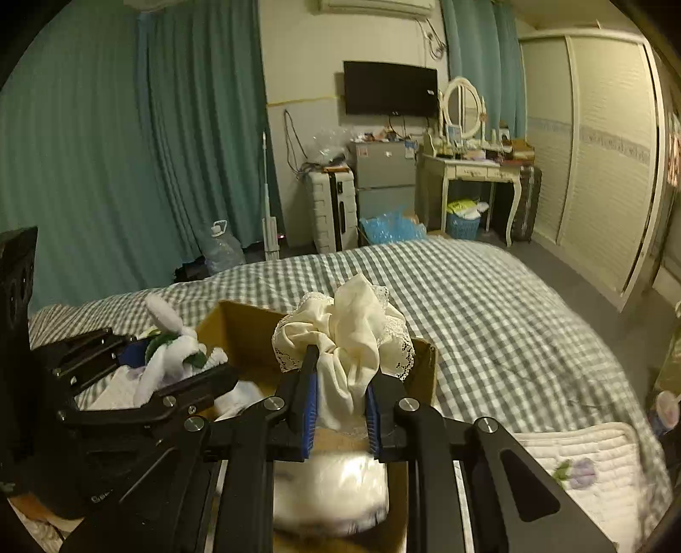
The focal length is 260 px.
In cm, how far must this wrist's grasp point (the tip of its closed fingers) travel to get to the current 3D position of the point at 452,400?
20.6

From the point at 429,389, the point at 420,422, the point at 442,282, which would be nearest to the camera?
the point at 420,422

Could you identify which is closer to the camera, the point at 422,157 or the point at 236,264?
the point at 236,264

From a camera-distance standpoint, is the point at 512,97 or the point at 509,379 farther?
the point at 512,97

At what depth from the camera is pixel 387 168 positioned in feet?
4.85

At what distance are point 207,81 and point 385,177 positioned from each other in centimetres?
148.7

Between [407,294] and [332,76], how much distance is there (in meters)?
1.75

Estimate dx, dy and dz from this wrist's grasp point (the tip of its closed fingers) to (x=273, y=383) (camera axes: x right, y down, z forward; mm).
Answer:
(-74, 70, 135)

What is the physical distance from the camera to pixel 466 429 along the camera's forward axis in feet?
0.23

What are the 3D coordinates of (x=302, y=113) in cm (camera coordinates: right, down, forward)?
(-26.2, -118.0, 150.8)

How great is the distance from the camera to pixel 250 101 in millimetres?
1439

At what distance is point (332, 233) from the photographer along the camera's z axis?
163.0 cm

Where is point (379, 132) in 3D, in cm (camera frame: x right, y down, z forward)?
(27.1, -106.5, 159.4)

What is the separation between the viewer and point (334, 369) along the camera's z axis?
107 mm

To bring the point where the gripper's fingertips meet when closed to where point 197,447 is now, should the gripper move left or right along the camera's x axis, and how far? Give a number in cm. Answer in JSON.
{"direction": "left", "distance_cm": 4.4}

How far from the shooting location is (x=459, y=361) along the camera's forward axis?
0.966 ft

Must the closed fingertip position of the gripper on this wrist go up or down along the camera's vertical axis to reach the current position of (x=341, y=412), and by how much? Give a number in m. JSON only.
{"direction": "down", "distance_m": 0.018}

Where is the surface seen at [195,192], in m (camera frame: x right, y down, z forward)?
(-1.110, -0.708, 1.682)

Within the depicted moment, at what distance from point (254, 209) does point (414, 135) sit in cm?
134.1

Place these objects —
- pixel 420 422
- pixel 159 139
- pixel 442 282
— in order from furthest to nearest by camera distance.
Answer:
pixel 159 139 > pixel 442 282 > pixel 420 422

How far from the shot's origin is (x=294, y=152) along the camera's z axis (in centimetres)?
165.4

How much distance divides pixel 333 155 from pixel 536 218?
72.56 inches

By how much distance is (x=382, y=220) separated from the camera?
1.39 metres

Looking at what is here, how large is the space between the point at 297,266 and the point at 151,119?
1918 millimetres

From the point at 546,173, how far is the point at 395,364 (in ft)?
8.00

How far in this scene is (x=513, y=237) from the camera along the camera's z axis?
184.0 centimetres

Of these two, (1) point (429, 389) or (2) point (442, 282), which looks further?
(2) point (442, 282)
